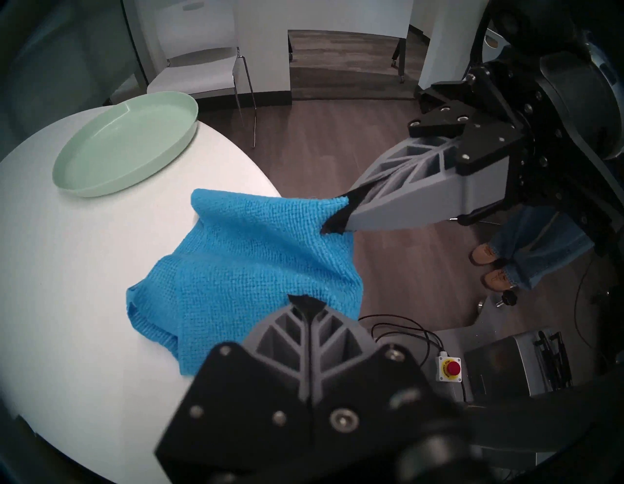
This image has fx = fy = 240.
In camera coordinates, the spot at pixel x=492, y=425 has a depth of 13.7 in.
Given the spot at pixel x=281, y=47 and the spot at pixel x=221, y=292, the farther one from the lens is the spot at pixel x=281, y=47.
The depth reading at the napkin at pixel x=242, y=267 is 5.0 in.
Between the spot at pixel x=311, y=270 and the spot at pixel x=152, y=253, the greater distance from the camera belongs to the spot at pixel x=152, y=253.
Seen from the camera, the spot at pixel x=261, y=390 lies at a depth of 2.4 in.
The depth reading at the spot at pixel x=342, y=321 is 3.7 in.
